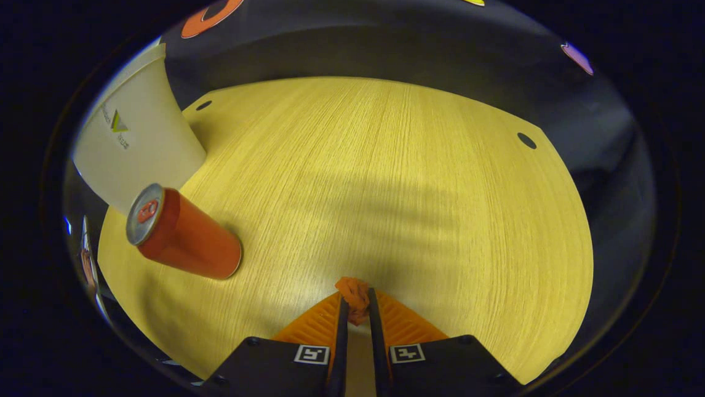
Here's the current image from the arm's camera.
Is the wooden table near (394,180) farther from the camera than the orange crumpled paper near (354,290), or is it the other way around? The wooden table.
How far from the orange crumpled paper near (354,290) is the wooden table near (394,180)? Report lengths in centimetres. About 14 centimetres.
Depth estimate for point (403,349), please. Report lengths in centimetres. About 5 centimetres.
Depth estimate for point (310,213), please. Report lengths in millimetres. About 202 millimetres.
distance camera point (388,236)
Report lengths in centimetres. About 19 centimetres.
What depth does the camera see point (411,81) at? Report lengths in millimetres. About 390 millimetres.
